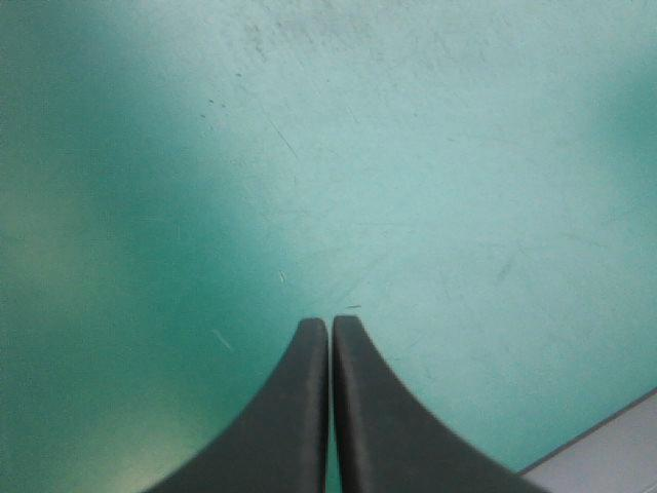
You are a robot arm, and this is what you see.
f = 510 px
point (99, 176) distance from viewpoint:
37.0 cm.
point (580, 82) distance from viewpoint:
36.7 cm.
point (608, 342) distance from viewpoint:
31.0 cm.
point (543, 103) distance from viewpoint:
36.4 cm.
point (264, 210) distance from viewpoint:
35.3 cm.
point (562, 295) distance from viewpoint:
32.1 cm.
